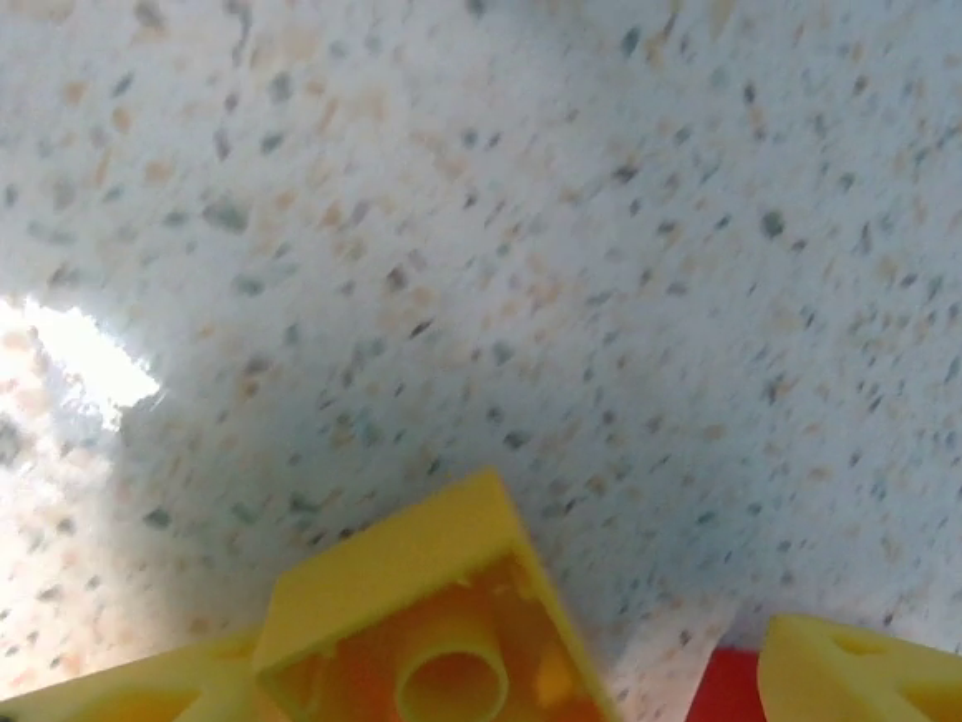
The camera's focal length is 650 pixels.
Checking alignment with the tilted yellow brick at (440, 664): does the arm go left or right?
Left, as far as I can tell.

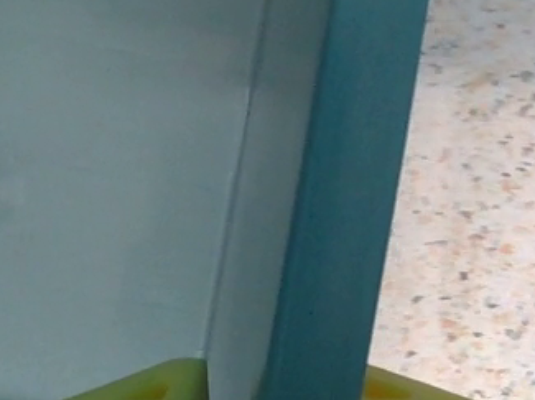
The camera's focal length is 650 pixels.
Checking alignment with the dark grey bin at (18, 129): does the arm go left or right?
Left, as far as I can tell.

